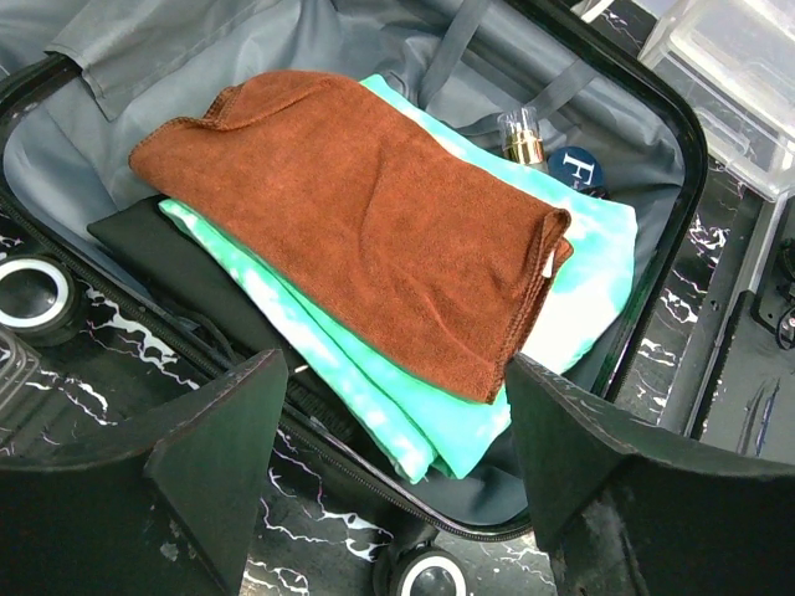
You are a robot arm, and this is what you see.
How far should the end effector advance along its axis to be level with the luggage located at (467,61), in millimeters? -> 400 mm
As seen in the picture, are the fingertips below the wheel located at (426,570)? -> no
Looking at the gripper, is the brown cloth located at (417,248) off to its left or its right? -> right
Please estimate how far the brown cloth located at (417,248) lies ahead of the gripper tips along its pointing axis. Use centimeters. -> 16.9 cm
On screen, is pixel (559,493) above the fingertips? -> no
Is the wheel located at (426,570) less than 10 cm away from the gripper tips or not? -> no
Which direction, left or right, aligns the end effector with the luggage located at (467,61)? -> right
